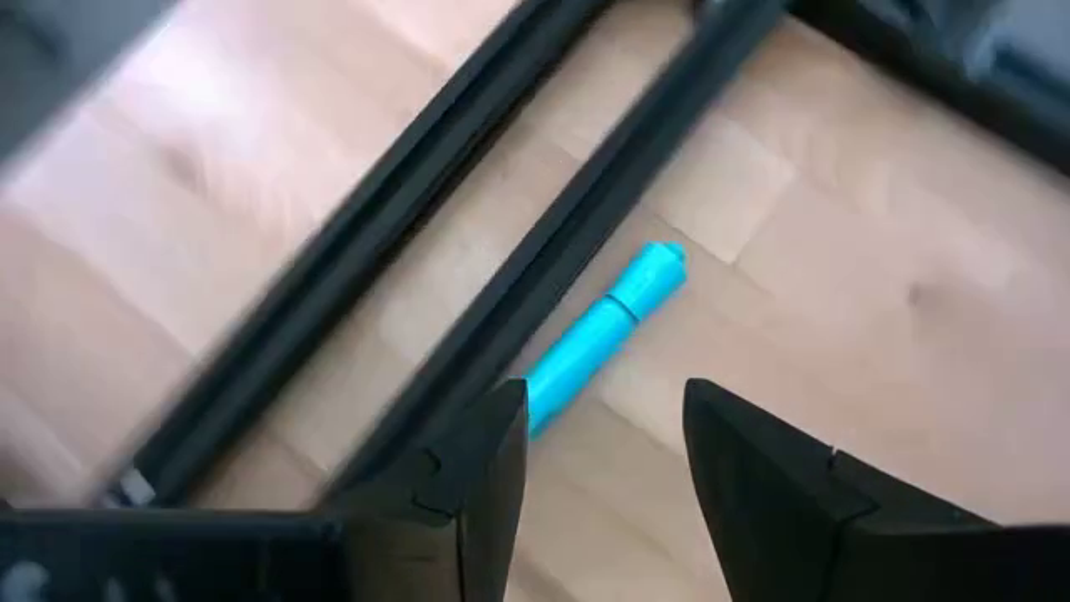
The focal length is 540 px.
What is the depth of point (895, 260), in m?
0.193
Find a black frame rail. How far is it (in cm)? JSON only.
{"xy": [560, 249], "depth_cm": 17.7}
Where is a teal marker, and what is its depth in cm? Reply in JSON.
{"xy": [606, 335], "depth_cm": 17.4}
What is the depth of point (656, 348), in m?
0.188
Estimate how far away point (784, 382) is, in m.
0.185
